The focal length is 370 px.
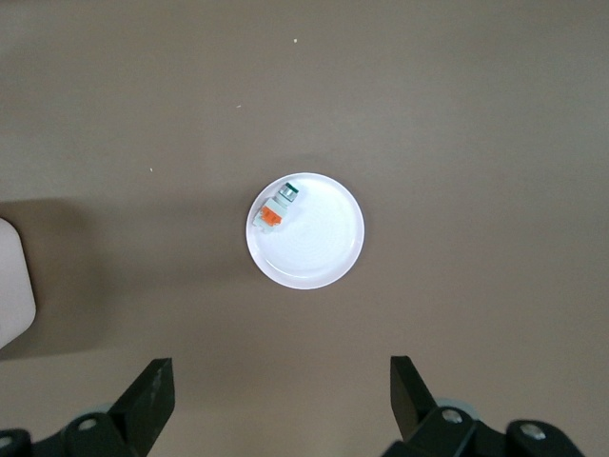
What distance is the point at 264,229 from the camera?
58.2cm

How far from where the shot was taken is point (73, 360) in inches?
24.22

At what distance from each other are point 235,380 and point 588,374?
624 millimetres

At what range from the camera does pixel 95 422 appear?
0.343ft

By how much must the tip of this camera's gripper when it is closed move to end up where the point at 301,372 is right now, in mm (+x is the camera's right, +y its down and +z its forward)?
(1, 186, 468)

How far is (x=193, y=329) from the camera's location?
0.61 metres

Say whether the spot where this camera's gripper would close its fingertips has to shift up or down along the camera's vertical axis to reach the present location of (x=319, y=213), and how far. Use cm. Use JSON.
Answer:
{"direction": "up", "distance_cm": 8.6}

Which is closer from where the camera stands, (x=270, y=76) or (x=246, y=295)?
(x=270, y=76)

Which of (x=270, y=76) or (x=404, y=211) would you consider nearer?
(x=270, y=76)

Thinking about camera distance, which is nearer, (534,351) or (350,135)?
(350,135)

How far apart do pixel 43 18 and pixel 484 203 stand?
0.72 metres

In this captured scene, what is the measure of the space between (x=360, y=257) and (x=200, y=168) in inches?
11.42

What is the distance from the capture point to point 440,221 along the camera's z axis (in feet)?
1.96

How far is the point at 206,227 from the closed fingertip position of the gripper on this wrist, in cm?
45.2

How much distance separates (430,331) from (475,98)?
0.39 m

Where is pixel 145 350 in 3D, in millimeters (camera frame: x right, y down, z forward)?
(-272, 203, 616)

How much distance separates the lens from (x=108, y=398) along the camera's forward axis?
62.7 centimetres

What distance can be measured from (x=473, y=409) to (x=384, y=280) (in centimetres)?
29.5

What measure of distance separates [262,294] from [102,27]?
0.47 m

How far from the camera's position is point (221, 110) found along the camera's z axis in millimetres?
558

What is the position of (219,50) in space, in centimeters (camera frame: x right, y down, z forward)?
(-13.0, -26.6, 54.4)

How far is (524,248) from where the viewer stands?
608 millimetres

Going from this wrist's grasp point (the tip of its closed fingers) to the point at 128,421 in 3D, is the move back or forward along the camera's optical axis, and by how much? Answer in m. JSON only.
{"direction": "back", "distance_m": 0.050}

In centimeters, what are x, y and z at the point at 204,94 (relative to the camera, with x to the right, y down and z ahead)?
(-15.5, -20.4, 55.4)

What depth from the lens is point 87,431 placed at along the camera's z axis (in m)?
0.10
